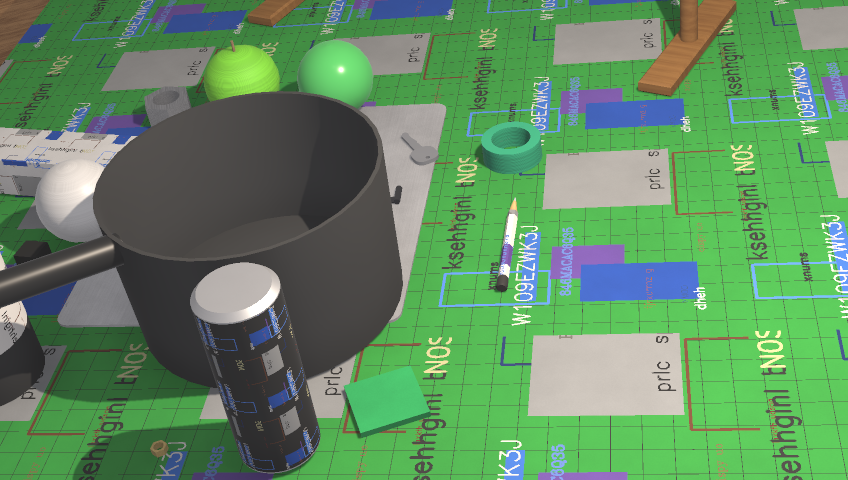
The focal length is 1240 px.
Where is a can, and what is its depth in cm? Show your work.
Location: (256, 366)
Opposite edges: (215, 381), (299, 354)
Apparent size = √((299 - 215)² + (381 - 354)²) = 88 px
Physical size ≈ 5.2 cm
Distance = focal length · physical size / apparent size = 1240 · 5.2 / 88 = 73.3 cm
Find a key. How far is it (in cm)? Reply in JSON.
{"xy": [420, 152], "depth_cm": 103.6}
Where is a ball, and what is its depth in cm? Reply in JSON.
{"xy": [69, 200], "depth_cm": 96.0}
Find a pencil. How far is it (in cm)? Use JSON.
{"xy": [507, 248], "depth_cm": 91.6}
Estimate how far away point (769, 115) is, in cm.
101.9
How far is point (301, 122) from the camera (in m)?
0.932
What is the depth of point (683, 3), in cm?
108.4
